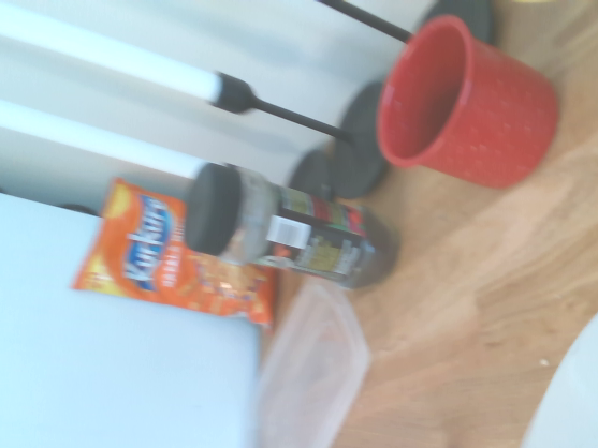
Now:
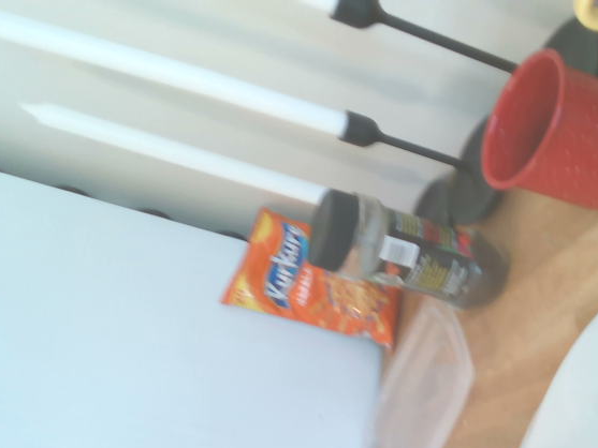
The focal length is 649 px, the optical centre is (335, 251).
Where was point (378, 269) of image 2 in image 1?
[266, 252]
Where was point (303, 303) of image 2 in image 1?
[170, 285]
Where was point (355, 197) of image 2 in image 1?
[236, 172]
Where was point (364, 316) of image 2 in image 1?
[240, 296]
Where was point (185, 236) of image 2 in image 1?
[24, 212]
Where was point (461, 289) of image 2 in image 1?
[353, 270]
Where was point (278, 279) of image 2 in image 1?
[139, 259]
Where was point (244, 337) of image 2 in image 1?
[104, 325]
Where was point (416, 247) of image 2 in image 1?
[306, 226]
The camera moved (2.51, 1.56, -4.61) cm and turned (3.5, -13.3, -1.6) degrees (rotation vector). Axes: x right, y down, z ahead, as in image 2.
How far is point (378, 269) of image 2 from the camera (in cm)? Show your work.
Match in image 1: (266, 252)
Lens distortion: small
With the camera's turn undone = (266, 252) rotated by (-3.5, 13.3, 1.6) degrees = (417, 292)
Shift in x = 417 - 378 = 39 px
Pixels from centre = 417 - 335 = 82 px
Depth = (focal length · move right - pixels from centre · move ahead) / shift = (649 · 2.51 - 82 · (-4.61)) / 39 = (1628.99 - (-378.02)) / 39 = 2007.01 / 39 = 51.5 cm
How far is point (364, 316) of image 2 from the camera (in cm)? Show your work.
Match in image 1: (240, 296)
Lens distortion: small
With the camera's turn undone = (240, 296) rotated by (-3.5, 13.3, 1.6) degrees = (390, 335)
Shift in x = 390 - 364 = 26 px
Pixels from centre = 390 - 335 = 55 px
Depth = (focal length · move right - pixels from centre · move ahead) / shift = (649 · 2.51 - 55 · (-4.61)) / 26 = (1628.99 - (-253.55)) / 26 = 1882.54 / 26 = 72.4 cm
